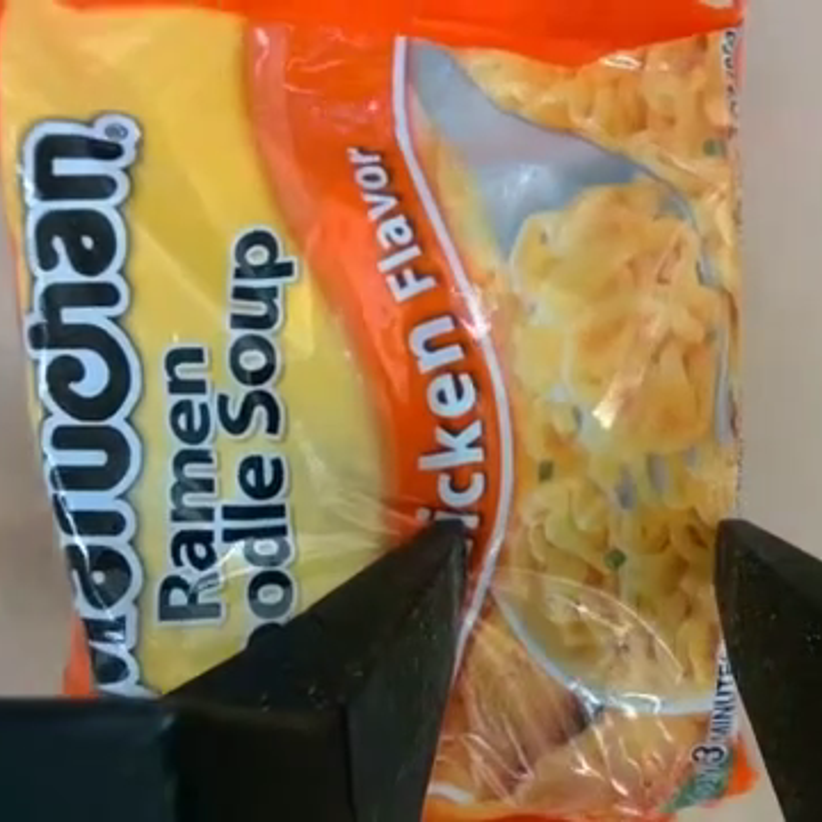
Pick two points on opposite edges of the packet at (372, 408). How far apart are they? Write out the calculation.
Physical size ~ 10.8 cm
Opposite edges: (35, 414), (734, 402)
Apparent size = sqrt((734 - 35)**2 + (414 - 402)**2) = 699 px
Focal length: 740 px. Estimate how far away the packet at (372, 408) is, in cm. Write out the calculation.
Depth = focal length * physical size / apparent size = 740 * 10.8 / 699 = 11.4 cm
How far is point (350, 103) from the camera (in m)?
0.111
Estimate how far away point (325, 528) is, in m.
0.115
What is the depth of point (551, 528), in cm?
11.9
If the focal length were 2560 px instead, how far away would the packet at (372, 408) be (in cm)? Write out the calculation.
Depth = focal length * physical size / apparent size = 2560 * 10.8 / 699 = 39.6 cm
